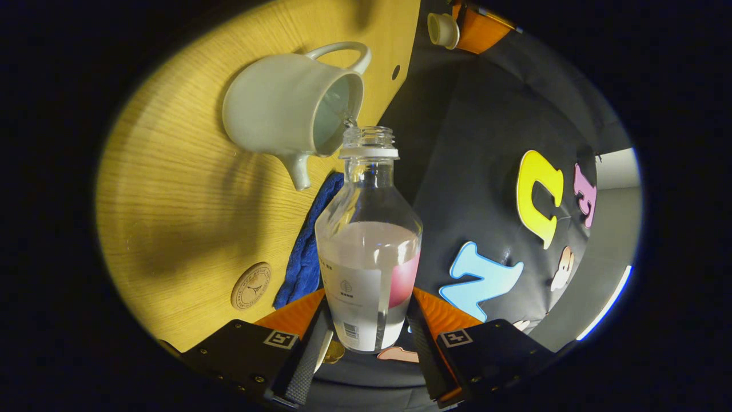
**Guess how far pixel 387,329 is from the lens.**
Roughly 3.7 inches.

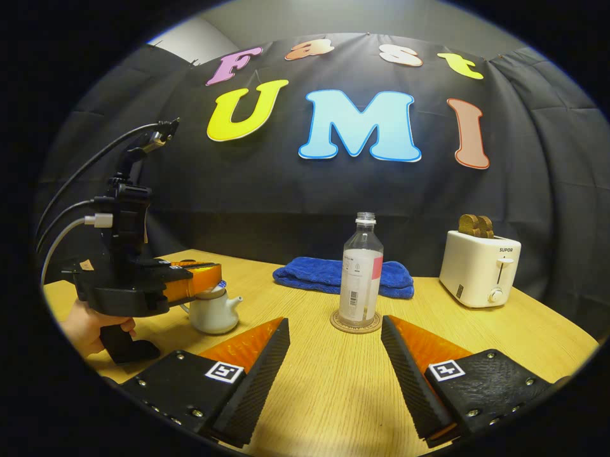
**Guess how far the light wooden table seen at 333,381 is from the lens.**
Roughly 6.1 inches.

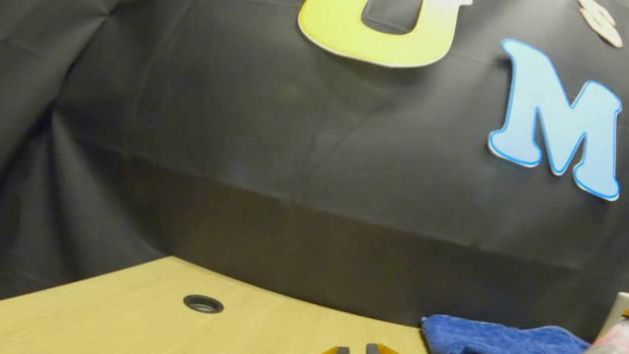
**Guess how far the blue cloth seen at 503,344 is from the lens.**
Roughly 15.0 inches.

